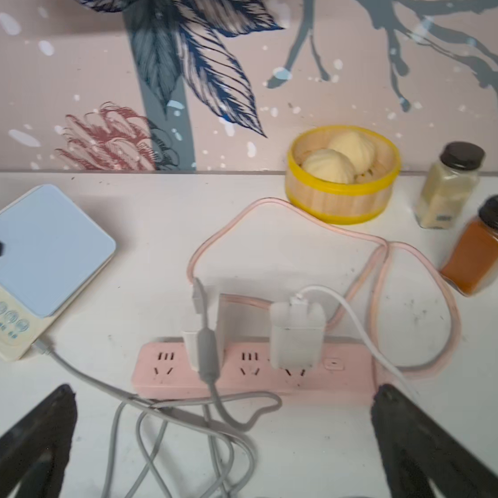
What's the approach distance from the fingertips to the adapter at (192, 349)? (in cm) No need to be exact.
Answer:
13
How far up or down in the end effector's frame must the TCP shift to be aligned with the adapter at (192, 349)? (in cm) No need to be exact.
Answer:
12 down
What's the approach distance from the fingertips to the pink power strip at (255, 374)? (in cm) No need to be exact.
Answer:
13
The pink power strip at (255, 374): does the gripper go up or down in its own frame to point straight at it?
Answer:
down
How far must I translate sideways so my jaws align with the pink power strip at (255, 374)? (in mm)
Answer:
29 to the right
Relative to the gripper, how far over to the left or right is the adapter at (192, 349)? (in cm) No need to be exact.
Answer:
3 to the left
